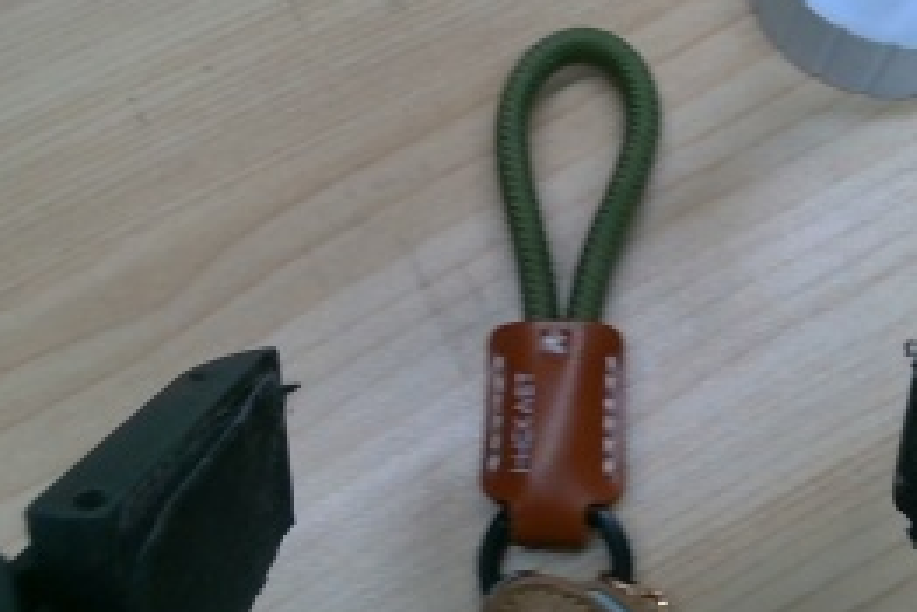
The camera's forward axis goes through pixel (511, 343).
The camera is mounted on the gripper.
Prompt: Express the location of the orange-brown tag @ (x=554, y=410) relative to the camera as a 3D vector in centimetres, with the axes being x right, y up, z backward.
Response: 0.8, -1.2, -13.7

